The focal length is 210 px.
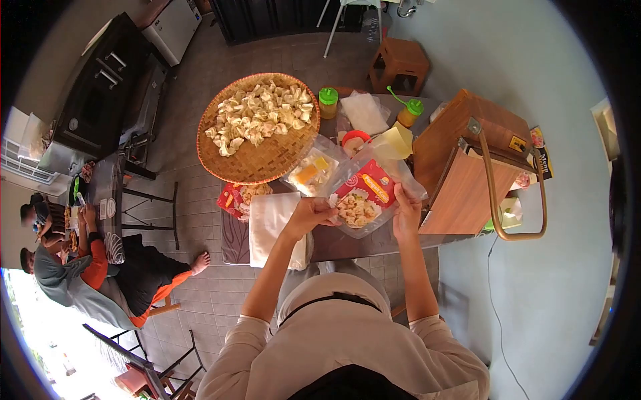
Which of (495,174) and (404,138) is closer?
(495,174)

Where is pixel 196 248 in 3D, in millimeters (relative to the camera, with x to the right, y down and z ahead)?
(-876, 318, 1349)

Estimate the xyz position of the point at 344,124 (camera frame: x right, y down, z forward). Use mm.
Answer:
(110, -282, 669)

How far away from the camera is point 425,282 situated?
0.349 metres

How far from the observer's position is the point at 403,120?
2.126 feet

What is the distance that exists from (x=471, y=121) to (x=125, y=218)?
227.5 centimetres

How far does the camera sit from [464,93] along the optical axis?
325 mm

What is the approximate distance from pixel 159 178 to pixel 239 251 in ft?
4.575

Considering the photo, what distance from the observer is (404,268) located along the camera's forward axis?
1.198ft

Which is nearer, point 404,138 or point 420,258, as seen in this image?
point 420,258

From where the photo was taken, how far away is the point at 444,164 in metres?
0.456

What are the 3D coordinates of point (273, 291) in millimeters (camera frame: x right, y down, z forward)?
(-76, 170, 376)

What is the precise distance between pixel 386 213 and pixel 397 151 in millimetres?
341

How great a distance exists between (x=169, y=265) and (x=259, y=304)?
116.2 cm

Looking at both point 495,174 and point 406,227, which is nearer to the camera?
point 406,227

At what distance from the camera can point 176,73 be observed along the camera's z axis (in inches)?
60.47

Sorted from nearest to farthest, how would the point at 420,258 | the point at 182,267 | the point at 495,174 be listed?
the point at 420,258
the point at 495,174
the point at 182,267

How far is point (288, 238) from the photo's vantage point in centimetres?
37.9

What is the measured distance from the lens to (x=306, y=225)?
0.389 m

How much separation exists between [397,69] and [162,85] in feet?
6.957

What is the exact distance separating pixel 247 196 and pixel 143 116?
1.535 m

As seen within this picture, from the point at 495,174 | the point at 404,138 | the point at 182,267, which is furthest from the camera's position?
the point at 182,267

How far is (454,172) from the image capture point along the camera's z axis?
43.0 cm
